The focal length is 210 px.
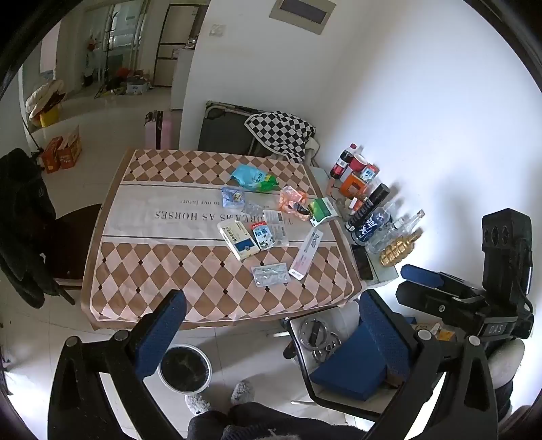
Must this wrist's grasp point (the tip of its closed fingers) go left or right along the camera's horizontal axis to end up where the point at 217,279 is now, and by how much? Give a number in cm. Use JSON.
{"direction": "left", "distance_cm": 15.5}

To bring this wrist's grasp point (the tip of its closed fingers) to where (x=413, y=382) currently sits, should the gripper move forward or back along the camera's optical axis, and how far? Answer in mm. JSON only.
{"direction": "back", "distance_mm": 85}

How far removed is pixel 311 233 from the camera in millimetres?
772

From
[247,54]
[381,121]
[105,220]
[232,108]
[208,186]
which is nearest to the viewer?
[105,220]

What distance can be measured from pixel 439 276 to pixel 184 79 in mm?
2976

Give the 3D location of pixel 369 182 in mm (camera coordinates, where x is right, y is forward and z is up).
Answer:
(483, 954, 240)

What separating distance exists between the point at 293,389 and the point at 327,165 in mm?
1473

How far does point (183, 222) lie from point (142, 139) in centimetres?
196.1

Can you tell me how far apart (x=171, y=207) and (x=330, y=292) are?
0.598 meters

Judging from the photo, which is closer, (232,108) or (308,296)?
(308,296)

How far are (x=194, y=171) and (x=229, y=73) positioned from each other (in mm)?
889

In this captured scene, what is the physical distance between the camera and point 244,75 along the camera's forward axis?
1.120m

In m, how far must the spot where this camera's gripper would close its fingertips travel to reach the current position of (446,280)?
0.208

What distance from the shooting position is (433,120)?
1.990 feet

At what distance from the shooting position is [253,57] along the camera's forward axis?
3.330 ft

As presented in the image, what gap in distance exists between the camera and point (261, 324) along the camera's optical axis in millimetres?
1223

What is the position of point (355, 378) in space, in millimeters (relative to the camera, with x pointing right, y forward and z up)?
(297, 572, -534)

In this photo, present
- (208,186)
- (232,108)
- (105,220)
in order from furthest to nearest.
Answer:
1. (232,108)
2. (208,186)
3. (105,220)

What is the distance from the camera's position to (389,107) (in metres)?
0.810

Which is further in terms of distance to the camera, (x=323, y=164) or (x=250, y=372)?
(x=323, y=164)

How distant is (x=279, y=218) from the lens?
767 mm

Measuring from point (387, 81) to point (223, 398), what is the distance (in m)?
1.954

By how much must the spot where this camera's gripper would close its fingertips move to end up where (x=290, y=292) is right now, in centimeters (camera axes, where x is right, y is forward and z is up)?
(5.0, 47.4, -15.0)

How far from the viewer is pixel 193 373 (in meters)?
0.778

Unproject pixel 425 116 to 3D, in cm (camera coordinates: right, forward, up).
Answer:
(68.0, 63.8, 50.9)

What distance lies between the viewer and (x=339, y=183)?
1.072 metres

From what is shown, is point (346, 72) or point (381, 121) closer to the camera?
point (381, 121)
